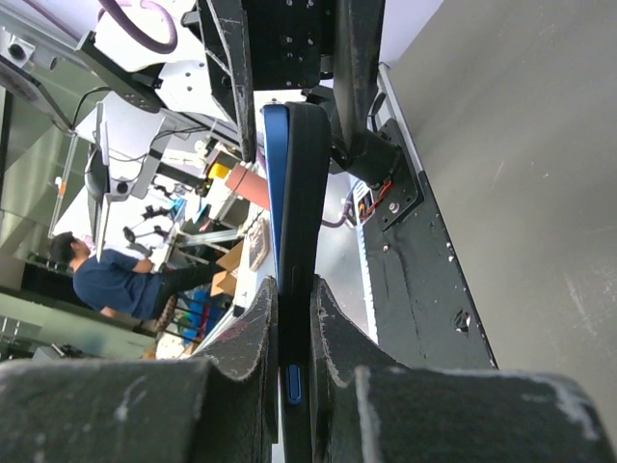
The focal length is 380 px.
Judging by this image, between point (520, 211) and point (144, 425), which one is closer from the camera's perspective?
point (144, 425)

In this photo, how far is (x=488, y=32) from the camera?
46.2cm

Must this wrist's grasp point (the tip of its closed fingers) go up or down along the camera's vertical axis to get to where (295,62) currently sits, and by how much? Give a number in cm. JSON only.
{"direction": "up", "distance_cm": 11.3}

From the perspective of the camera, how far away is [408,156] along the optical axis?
501 millimetres

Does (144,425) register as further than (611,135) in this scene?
No

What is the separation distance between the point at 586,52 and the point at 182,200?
3.286 metres

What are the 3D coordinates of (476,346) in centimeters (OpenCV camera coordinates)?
(13.5, 9.0, 30.1)

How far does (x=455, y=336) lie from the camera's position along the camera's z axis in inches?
12.71

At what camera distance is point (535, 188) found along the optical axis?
1.031ft

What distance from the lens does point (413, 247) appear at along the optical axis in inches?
16.44

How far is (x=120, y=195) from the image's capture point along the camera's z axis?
83.6cm

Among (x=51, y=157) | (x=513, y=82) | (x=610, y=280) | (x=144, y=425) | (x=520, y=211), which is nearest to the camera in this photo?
(x=144, y=425)

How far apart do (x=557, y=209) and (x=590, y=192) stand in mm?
24

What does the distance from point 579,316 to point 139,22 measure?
45.9cm

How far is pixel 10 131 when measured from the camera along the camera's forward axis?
3.843 m

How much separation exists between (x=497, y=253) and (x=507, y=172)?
0.081 metres

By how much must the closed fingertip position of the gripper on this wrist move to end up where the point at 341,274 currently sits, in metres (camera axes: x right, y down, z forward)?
(0.050, 0.035, 0.381)

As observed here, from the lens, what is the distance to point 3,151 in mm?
3906

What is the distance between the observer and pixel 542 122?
1.098ft

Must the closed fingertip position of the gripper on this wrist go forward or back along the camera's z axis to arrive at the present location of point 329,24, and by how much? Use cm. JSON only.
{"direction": "forward", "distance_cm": 5.2}

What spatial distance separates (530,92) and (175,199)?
347.2 centimetres

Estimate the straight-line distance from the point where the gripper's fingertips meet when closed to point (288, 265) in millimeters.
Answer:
37

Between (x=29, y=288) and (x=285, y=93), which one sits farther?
(x=29, y=288)

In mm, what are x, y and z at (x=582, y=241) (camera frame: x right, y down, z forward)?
(193, 5, 262)

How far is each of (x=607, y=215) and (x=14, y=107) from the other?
4937mm

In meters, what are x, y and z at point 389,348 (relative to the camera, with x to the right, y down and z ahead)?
(0.083, 0.115, 0.381)

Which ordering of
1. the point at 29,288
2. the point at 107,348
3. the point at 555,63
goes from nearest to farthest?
1. the point at 555,63
2. the point at 29,288
3. the point at 107,348
